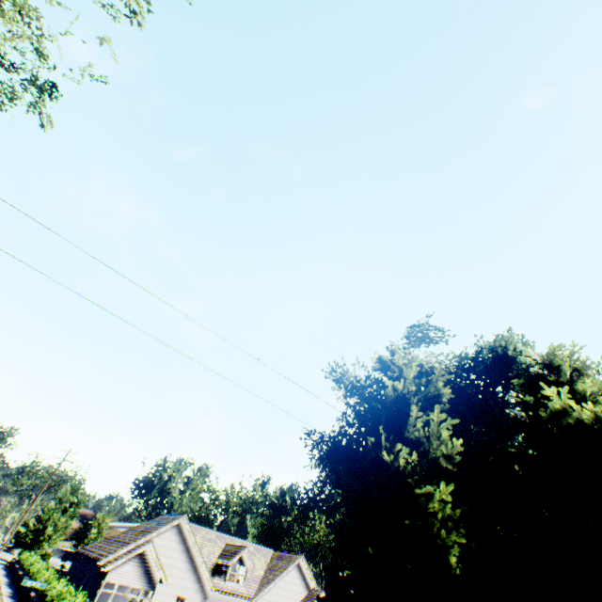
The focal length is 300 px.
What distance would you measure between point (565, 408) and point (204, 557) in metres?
37.1

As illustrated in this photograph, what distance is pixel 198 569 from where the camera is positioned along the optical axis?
27.6 metres

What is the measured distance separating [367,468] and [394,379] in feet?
8.97

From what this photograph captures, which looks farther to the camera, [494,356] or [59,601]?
[59,601]

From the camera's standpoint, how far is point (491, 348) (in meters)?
11.5

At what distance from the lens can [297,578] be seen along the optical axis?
32938 millimetres

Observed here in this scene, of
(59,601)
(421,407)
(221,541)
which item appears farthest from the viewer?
(221,541)

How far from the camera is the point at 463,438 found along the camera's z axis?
10320mm

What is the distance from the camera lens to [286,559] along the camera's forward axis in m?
34.2

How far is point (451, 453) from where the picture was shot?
7168 millimetres

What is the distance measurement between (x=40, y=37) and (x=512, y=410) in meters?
24.0

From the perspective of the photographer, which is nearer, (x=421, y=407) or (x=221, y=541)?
(x=421, y=407)

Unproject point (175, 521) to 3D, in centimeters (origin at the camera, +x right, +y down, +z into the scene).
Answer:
(-1156, 2030, 2770)

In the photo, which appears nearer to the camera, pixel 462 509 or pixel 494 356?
pixel 462 509

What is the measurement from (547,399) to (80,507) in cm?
6709

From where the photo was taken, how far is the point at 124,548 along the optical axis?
2469 cm

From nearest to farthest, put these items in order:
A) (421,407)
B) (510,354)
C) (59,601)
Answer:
(421,407), (510,354), (59,601)

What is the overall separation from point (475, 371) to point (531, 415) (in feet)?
19.3

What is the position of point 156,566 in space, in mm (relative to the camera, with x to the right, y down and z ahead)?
(-11985, 22057, 24984)

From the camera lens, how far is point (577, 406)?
199 inches

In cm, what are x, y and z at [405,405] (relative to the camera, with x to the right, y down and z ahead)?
(286, 286, 820)

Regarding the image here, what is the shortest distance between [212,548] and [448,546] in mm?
35507

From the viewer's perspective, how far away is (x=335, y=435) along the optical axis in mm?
12383
